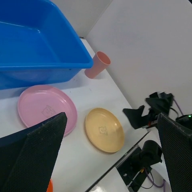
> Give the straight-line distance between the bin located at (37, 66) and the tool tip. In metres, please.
0.356 metres
